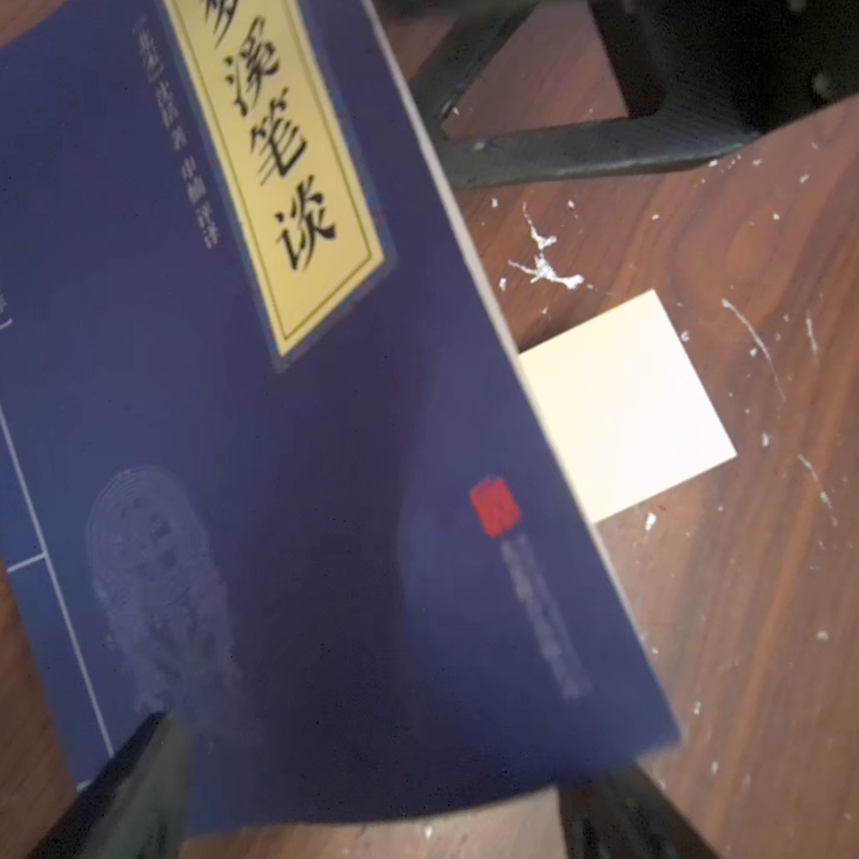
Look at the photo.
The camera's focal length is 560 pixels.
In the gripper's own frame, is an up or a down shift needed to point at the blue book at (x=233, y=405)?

up

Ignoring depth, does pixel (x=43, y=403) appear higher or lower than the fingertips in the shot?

higher

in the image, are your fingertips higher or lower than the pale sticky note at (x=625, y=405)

lower

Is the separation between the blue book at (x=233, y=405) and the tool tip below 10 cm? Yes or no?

yes

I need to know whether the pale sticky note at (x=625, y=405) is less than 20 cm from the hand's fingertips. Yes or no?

yes

